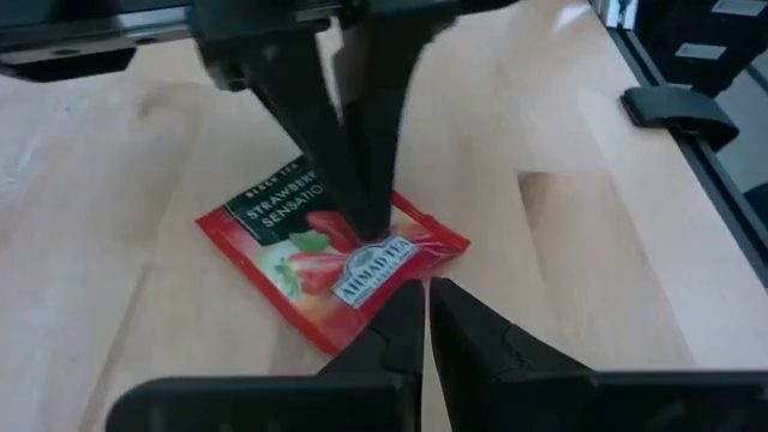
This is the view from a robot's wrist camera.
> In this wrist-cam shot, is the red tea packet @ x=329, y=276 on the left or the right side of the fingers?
Left, no doubt.
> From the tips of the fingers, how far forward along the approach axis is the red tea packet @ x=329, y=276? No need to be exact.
Around 1 inch to go.
